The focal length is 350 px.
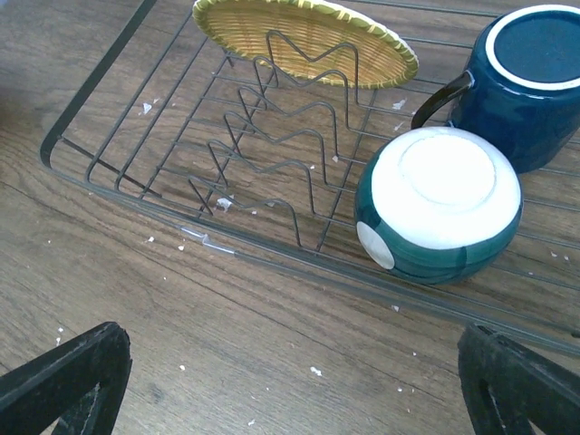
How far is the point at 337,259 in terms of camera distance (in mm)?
276

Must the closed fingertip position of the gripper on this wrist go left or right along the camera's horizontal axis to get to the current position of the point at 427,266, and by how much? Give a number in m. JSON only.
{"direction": "right", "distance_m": 0.088}

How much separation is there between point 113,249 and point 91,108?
7.52 inches

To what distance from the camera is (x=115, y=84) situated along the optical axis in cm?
42.5

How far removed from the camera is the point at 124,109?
15.99 inches

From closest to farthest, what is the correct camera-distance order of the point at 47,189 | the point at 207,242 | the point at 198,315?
the point at 198,315
the point at 207,242
the point at 47,189

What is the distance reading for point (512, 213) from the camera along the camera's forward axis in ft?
0.711

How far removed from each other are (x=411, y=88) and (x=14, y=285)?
0.435 metres

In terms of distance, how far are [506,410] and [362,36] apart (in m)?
0.248

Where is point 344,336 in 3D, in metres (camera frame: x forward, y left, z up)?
(0.272, -0.044, -0.092)

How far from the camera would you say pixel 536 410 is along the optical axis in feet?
0.214

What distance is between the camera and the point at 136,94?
405 millimetres

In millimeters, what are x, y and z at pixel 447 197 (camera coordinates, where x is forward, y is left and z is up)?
(214, -97, 12)

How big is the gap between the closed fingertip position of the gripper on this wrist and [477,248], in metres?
0.166

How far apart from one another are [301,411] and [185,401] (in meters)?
0.091

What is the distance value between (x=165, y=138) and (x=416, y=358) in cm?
31.9

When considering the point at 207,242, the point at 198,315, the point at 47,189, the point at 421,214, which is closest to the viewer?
the point at 421,214

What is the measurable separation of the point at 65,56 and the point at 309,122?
35.2 centimetres

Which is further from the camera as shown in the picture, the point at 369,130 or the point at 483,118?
the point at 369,130

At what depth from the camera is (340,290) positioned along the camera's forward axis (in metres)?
0.287

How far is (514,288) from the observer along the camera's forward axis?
0.266 metres

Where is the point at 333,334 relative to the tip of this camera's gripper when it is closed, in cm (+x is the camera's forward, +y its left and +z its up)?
(17.9, -3.3, -5.7)

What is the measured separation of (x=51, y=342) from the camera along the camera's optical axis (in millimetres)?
309

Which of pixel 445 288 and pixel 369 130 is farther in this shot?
pixel 369 130

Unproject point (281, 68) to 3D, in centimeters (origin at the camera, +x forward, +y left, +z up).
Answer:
(34.8, 0.7, 14.7)

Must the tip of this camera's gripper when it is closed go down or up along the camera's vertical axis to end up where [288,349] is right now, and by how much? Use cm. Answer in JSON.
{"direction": "down", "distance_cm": 6.8}

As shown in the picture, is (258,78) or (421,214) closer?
(421,214)
